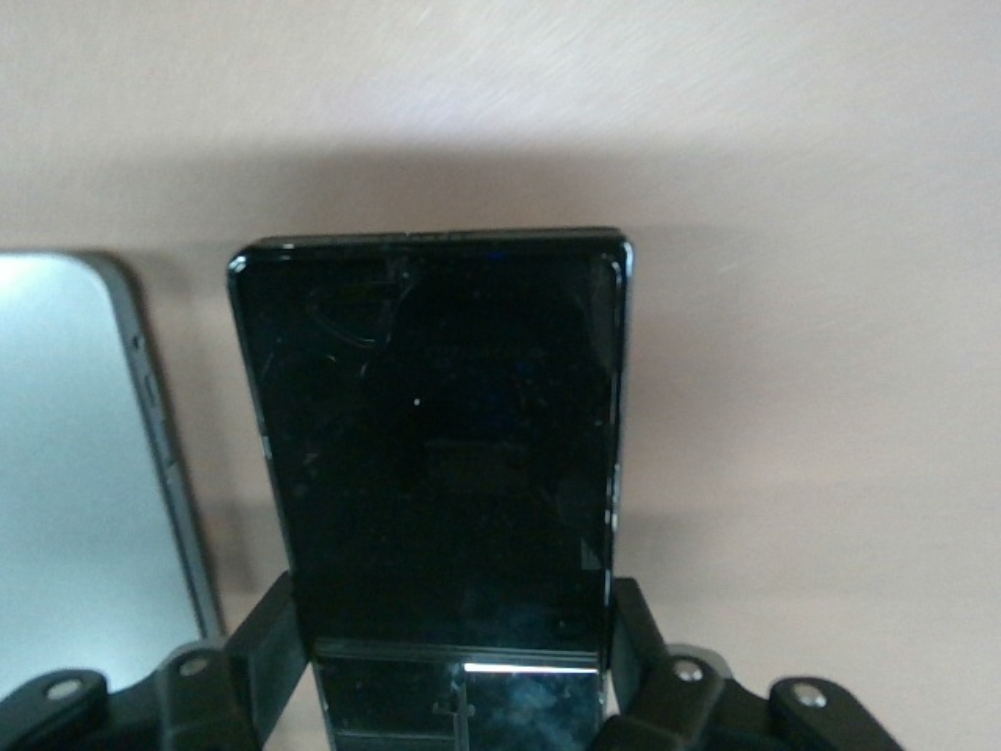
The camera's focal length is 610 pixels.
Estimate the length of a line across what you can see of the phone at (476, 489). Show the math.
Real size ≈ 6.8 cm
Endpoints: (274, 489), (617, 489)
Size in the image = 617 − 274 = 343 px
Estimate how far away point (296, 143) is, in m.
0.129
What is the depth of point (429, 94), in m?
0.125
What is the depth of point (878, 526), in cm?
16.1
